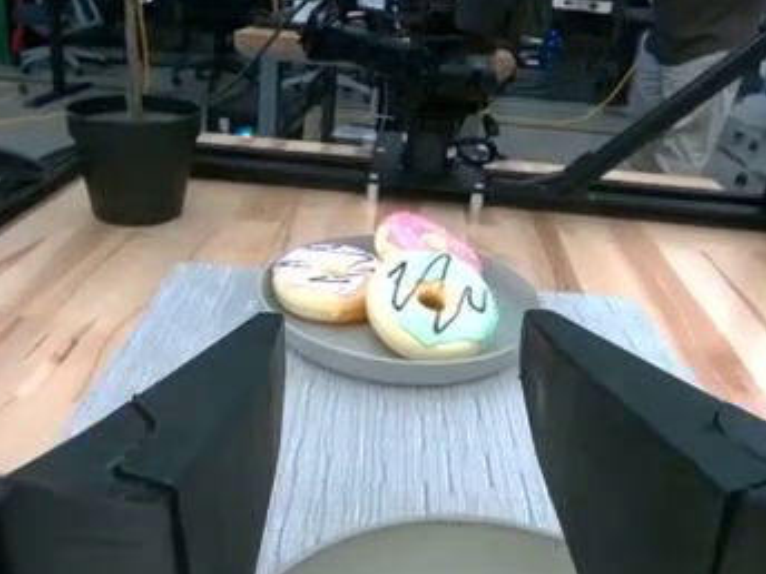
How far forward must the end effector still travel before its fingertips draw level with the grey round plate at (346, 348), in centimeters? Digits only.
27.9
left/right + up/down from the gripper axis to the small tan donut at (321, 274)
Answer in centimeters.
2.6 left / 14.6 down
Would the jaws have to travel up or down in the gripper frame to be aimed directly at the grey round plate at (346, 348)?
down
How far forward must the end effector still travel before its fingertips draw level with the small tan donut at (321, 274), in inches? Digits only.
14.0
